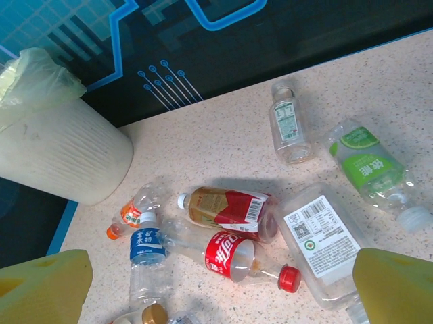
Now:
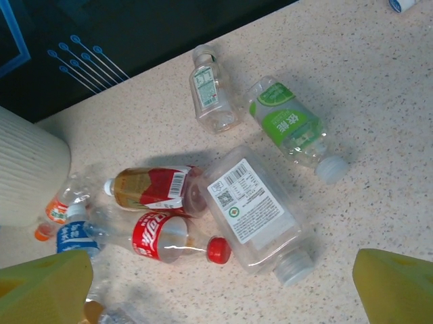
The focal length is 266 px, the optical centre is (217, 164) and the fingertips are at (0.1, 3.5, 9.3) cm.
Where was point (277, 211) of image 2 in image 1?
[355, 252]
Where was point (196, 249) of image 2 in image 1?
[267, 274]
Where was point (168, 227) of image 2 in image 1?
[240, 248]
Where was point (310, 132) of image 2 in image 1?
[394, 179]
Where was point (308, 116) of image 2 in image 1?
[393, 164]
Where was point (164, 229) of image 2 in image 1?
[237, 250]
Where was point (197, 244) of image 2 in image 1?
[263, 268]
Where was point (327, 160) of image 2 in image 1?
[412, 210]
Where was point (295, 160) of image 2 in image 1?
[375, 204]
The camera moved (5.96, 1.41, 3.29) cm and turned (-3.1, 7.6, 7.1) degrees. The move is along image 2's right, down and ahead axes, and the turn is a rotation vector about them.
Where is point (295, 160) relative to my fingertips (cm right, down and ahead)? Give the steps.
Match in image 1: (375, 204)
Lens distortion: small
Without the rotation = (375, 204) rotated by (3.1, -7.6, -7.1) degrees = (333, 171)
Parallax in x = 333 - 295 = 38 px
Pixels from centre = 333 - 217 = 116 px
Depth = (focal length * move right - pixels from centre * move ahead) / parallax = (266 * 5.96 - 116 * 3.29) / 38 = (1585.36 - 381.64) / 38 = 1203.72 / 38 = 31.7 cm
Right of the camera = (x - centre x) * depth / focal length = (295 - 217) * 31.7 / 266 = 9.3 cm
Down from the camera = (y - centre y) * depth / focal length = (160 - 164) * 31.7 / 266 = -0.5 cm
From the fingertips = (right, down, depth) - fingertips = (9.3, -0.5, 31.7) - (0.1, 3.5, 9.3) = (9.2, -4.0, 22.4) cm
Between the fingers? no
